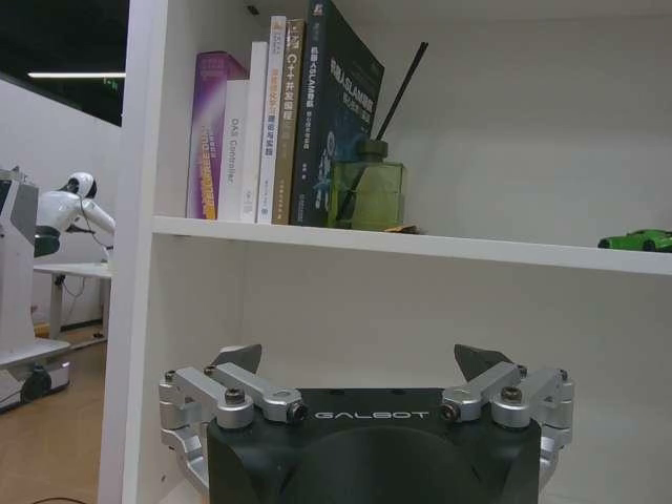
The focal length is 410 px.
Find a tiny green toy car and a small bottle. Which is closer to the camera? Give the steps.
Tiny green toy car: pixel (649, 240), depth: about 37.9 cm
Small bottle: pixel (368, 186), depth: about 49.9 cm
Depths: 37.9 < 49.9
Closer: tiny green toy car
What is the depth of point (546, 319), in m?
0.569
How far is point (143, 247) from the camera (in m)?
0.442
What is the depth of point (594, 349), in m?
0.556
